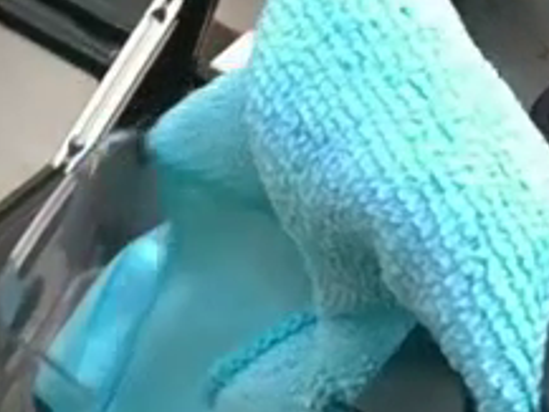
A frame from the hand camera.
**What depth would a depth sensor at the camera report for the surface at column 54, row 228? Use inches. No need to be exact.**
~18 in

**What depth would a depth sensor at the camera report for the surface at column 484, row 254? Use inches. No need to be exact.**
~3 in

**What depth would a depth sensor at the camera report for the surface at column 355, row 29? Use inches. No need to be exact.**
~4 in

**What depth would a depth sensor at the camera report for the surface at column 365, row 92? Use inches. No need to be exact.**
~4 in

